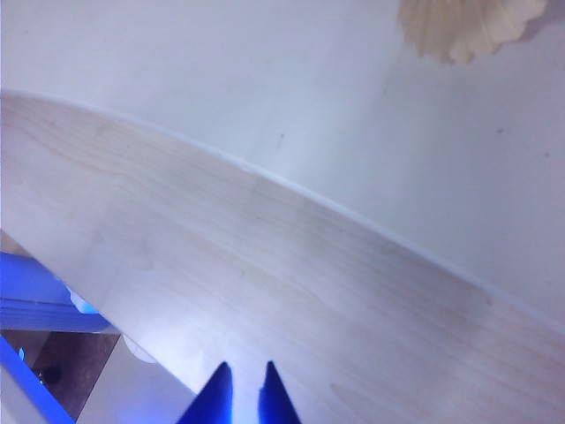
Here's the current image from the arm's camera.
Is pixel (301,140) located more distant from the camera compared to pixel (261,322)?
A. No
B. Yes
Answer:
A. No
Could you check which is nearer to the camera, pixel (348,352) or pixel (154,196)?
A. pixel (348,352)
B. pixel (154,196)
Answer:
A. pixel (348,352)
Work out how far pixel (523,56) is from the camera's viewpoint.
A. 18.1 cm
B. 10.8 cm
C. 3.8 cm
D. 6.4 cm
Answer:
A. 18.1 cm
Pixel (154,266) is how far from the camera?
A. 21.9 cm
B. 32.4 cm
C. 48.0 cm
D. 14.8 cm
Answer:
B. 32.4 cm
Let me check the distance from pixel (154,196) to pixel (275,189).
A. 7.4 cm
B. 18.7 cm
C. 29.8 cm
D. 11.8 cm
Answer:
D. 11.8 cm
What is the depth value of pixel (275,189)?
A. 29.2 cm
B. 14.6 cm
Answer:
A. 29.2 cm
